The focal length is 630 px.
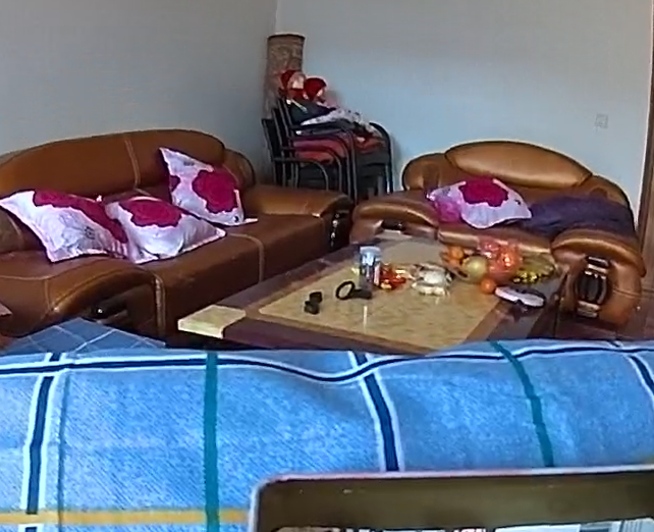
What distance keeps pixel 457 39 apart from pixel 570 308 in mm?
2094

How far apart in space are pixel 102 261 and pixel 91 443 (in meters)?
1.85

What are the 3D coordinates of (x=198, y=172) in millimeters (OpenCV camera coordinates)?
(-636, -487, 3096)

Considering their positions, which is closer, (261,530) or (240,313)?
(261,530)

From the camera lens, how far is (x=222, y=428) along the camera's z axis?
0.27 meters

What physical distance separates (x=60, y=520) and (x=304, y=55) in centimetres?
456.5

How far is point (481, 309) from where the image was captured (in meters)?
1.68

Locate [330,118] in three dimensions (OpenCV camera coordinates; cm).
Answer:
(2.7, -95.6, 395.0)

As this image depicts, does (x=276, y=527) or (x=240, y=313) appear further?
(x=240, y=313)

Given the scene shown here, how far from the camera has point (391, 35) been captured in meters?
4.21

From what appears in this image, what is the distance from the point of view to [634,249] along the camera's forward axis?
2970 mm

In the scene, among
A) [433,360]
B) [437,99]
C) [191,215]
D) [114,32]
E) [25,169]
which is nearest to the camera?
[433,360]

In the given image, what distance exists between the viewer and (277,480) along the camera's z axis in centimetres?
22.0

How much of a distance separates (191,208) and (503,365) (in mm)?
2721

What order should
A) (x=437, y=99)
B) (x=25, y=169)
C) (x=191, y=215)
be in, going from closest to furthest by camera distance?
(x=25, y=169)
(x=191, y=215)
(x=437, y=99)

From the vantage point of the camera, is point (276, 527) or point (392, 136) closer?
point (276, 527)

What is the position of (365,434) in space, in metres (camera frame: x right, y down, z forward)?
(0.017, 0.074, 0.269)

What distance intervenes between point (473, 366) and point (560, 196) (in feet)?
11.20

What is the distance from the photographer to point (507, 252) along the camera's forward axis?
195.8cm

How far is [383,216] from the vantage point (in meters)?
3.43

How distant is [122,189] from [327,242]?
1138 millimetres

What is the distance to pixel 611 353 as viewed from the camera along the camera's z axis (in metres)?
0.33

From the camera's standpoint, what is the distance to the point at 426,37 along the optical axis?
413.3cm
